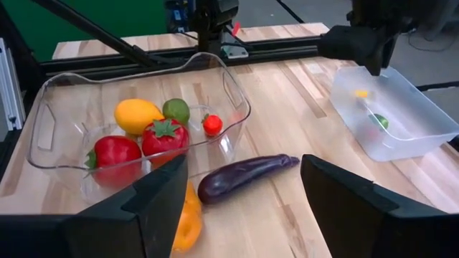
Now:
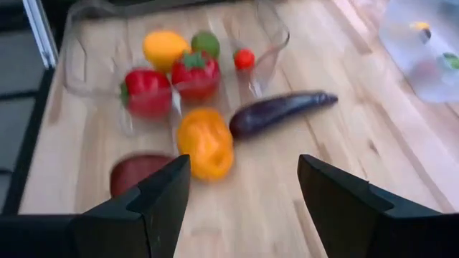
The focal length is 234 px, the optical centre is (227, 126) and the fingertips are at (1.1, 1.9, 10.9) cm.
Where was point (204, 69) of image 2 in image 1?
[174, 136]
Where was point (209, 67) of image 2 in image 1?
[179, 134]
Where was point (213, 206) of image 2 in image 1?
out of view
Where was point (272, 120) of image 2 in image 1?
[239, 183]
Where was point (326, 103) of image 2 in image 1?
[289, 165]
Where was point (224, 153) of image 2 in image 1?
[192, 223]
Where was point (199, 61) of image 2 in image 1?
[169, 128]
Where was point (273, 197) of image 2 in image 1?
out of view
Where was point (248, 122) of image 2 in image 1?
[216, 187]
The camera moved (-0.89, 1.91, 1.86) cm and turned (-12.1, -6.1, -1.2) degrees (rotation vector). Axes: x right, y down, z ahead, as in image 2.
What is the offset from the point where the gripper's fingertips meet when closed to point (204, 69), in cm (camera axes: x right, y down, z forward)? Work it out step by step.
Match in image 1: (174, 136)
Lens distortion: small
Without the rotation = (174, 136) rotated by (12.1, 6.1, 1.2) degrees = (200, 86)
Disparity in y = 86 - 69 = 17 px
Pixels from centre = 86 - 126 = -40 px
Depth = (focal length × move down - pixels from centre × move ahead) / disparity = (234 × 1.91 - (-40) × 1.86) / 17 = (446.94 - (-74.4)) / 17 = 521.34 / 17 = 30.7 cm
Right of the camera = (x - centre x) × depth / focal length = (204 - 227) × 30.7 / 234 = -3.0 cm
Down from the camera = (y - centre y) × depth / focal length = (69 - 126) × 30.7 / 234 = -7.5 cm
Offset = (right, down, depth) - fingertips = (-3.0, -7.5, 30.7) - (1.1, 1.9, 10.9) = (-4.1, -9.4, 19.8) cm
Between the fingers? no
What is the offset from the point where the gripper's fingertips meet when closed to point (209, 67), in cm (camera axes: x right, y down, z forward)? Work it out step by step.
Match in image 1: (179, 134)
Lens distortion: small
Without the rotation = (179, 134) rotated by (12.1, 6.1, 1.2) degrees = (204, 84)
Disparity in y = 84 - 67 = 17 px
Pixels from centre = 84 - 126 = -42 px
Depth = (focal length × move down - pixels from centre × move ahead) / disparity = (234 × 1.91 - (-42) × 1.86) / 17 = (446.94 - (-78.12)) / 17 = 525.06 / 17 = 30.9 cm
Right of the camera = (x - centre x) × depth / focal length = (209 - 227) × 30.9 / 234 = -2.4 cm
Down from the camera = (y - centre y) × depth / focal length = (67 - 126) × 30.9 / 234 = -7.8 cm
Offset = (right, down, depth) - fingertips = (-2.4, -7.8, 30.9) - (1.1, 1.9, 10.9) = (-3.5, -9.7, 20.0) cm
Between the fingers? no
